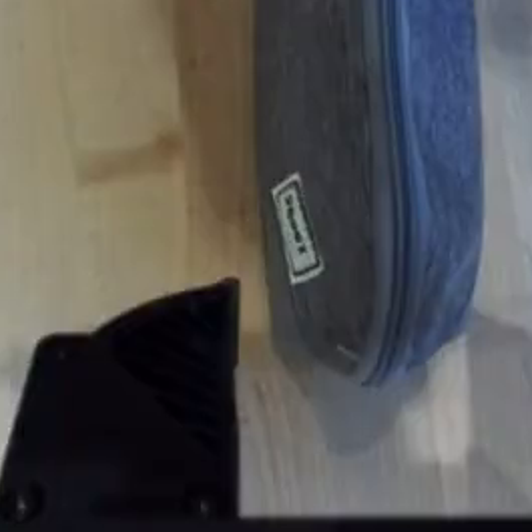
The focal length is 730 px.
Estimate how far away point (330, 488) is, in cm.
28.6
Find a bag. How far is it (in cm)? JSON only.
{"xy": [366, 109], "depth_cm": 21.9}
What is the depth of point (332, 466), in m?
0.29
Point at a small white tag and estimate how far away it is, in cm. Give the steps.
Position in the image: (286, 195)
Edge pixels: (287, 179), (308, 279)
Apparent size = sqrt((308 - 287)^2 + (279 - 179)^2) = 102 px
Actual size: about 3.7 cm
Depth = focal length * actual size / apparent size = 730 * 3.7 / 102 = 26.5 cm
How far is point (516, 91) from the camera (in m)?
0.32
